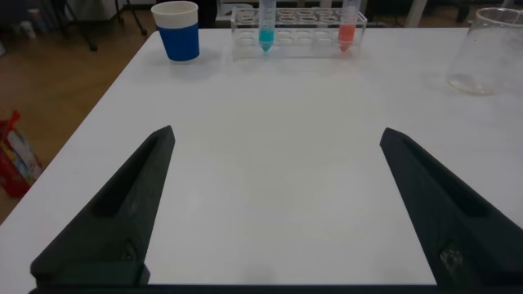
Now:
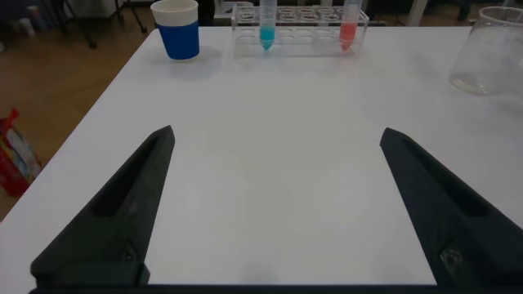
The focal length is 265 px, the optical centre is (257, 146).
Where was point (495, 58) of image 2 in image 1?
[492, 59]
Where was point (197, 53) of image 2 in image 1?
[197, 55]
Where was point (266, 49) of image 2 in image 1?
[266, 50]
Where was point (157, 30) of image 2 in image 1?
[157, 32]
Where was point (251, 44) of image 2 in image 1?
[250, 46]
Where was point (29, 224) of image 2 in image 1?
[30, 224]
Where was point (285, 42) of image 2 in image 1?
[284, 43]
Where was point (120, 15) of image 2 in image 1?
[120, 17]
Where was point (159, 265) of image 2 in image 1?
[159, 265]
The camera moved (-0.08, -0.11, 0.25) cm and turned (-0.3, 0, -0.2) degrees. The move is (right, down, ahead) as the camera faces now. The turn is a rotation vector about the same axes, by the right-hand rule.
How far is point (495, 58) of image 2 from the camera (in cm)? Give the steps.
In image 1: (492, 59)
Lens distortion: small
Without the rotation = (492, 59) rotated by (0.3, 0, 0.2) degrees = (493, 58)
Shift in x = 493 - 495 = -2 px, too small to triangulate
Estimated depth: about 36.5 cm
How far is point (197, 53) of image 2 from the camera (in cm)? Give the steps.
In image 1: (197, 55)
Lens distortion: small
Without the rotation = (197, 55) rotated by (0.3, 0, 0.2) degrees = (197, 53)
Shift in x = 197 - 197 = 0 px, too small to triangulate
Estimated depth: about 49.1 cm
